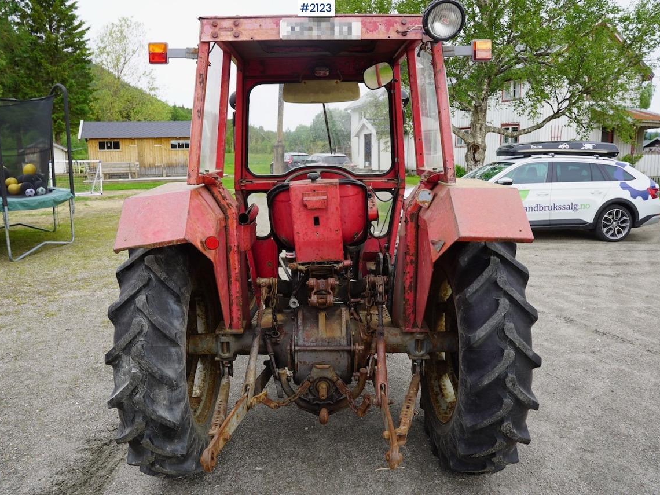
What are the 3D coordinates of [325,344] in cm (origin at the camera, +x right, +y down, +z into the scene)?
(-3, 52, 286)

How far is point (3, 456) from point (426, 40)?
128 inches

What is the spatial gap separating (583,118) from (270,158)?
17.5 metres

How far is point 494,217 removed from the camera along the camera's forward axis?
2.41 m

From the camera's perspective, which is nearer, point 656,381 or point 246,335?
point 246,335

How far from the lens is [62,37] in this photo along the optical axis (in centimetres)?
3520

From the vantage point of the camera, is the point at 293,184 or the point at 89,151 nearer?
the point at 293,184

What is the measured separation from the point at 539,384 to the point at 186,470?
107 inches

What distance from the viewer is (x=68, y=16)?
35.1 metres

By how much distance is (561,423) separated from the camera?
340cm

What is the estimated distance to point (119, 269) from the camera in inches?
100

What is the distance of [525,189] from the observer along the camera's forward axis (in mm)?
10423

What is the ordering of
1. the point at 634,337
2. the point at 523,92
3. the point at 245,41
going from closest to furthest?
the point at 245,41
the point at 634,337
the point at 523,92

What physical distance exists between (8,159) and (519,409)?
9519 millimetres

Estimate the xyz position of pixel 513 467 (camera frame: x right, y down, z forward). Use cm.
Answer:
(98, 118, 288)

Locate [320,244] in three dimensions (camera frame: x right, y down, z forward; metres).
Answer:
(-0.05, -0.02, 2.80)

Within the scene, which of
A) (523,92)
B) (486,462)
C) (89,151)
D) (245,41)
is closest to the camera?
(486,462)

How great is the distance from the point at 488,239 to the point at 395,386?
1.90 m

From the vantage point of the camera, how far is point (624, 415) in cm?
350

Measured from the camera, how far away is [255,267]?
3.65 meters

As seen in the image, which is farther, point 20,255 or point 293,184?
point 20,255

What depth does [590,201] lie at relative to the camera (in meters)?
10.5

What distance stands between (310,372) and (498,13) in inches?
597
